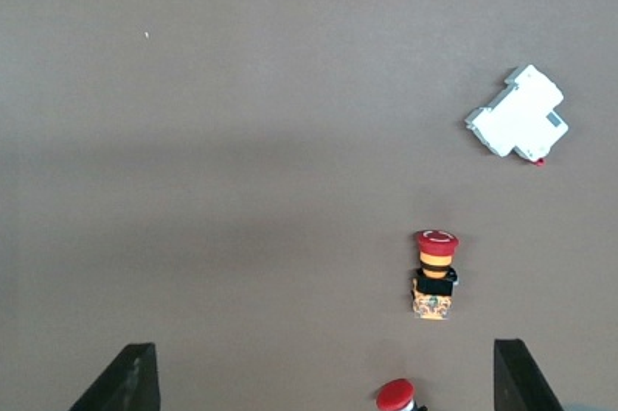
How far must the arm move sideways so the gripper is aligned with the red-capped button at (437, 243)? 8.1 centimetres right
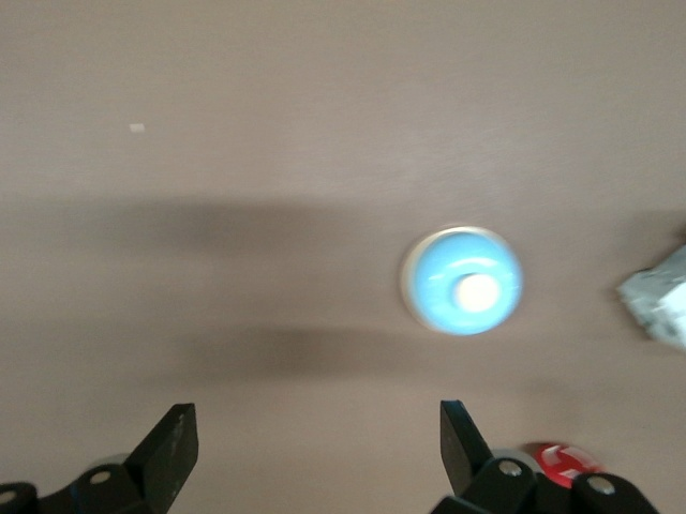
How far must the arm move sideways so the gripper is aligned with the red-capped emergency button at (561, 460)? 14.3 centimetres right
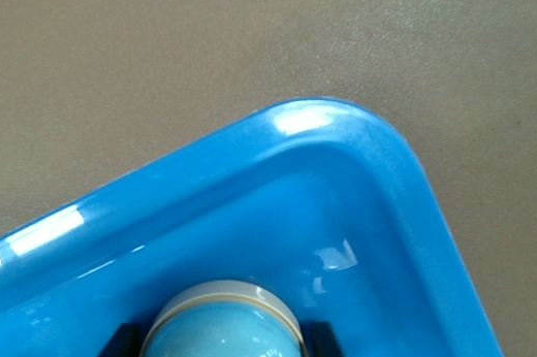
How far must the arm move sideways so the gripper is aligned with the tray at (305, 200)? 3.1 centimetres right
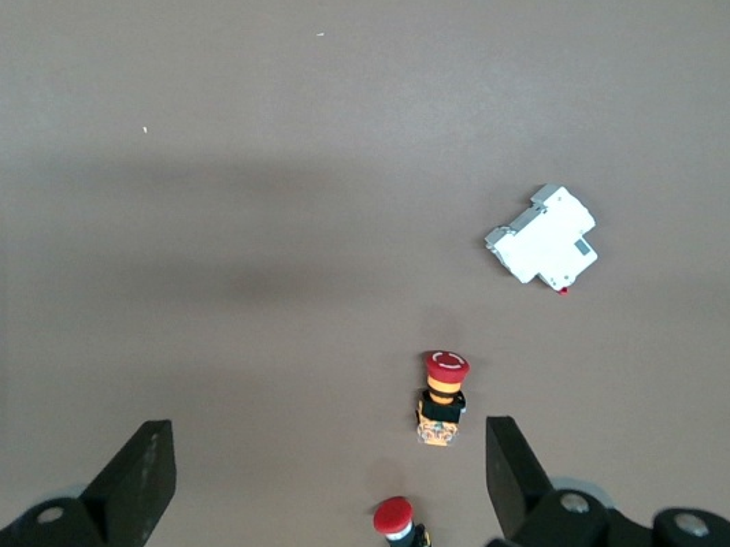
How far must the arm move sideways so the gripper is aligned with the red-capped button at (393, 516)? 4.0 centimetres right
